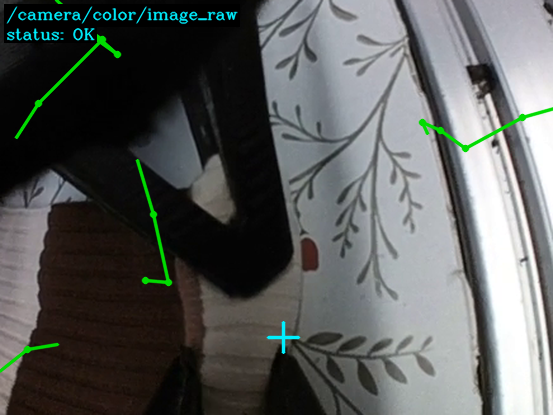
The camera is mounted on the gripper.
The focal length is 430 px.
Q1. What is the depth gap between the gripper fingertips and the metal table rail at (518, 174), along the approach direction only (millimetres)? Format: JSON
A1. {"estimate_mm": 17}

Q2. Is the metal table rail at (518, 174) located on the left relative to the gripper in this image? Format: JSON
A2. {"estimate": false}

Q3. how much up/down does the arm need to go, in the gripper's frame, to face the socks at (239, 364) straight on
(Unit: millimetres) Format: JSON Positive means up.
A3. {"up_mm": 12}

